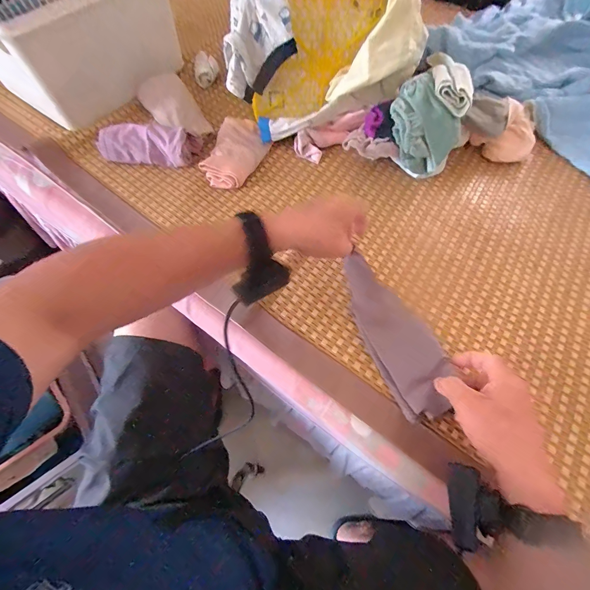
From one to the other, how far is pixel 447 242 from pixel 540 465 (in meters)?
0.353

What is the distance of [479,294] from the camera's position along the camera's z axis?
48.1 centimetres

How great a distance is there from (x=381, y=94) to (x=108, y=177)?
57.0cm

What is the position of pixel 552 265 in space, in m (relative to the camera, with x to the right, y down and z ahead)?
(0.432, -0.049, 0.511)

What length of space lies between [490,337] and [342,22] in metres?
0.561

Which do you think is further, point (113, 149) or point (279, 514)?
point (279, 514)

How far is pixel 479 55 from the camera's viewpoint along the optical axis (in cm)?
72.5

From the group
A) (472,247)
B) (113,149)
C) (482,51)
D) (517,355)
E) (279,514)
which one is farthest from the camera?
(279,514)

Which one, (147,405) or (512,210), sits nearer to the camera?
(147,405)

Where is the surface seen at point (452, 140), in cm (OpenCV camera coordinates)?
(28.9, -28.3, 55.6)

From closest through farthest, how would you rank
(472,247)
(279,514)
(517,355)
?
(517,355)
(472,247)
(279,514)

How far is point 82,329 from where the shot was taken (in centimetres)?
27.0

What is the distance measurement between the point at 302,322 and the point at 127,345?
0.941 feet

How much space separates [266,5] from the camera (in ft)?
1.507

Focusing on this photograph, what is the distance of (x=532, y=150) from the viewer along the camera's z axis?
0.645m

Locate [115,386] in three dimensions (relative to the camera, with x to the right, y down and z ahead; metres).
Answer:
(-0.285, 0.146, 0.483)

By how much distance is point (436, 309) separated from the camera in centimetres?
46.5

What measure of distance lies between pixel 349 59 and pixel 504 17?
2.158 feet

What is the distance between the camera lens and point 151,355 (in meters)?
0.486

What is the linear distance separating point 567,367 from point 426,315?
0.204 meters

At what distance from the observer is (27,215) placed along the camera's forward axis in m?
0.857

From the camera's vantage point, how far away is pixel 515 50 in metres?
0.780

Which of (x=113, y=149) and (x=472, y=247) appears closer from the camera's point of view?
(x=472, y=247)
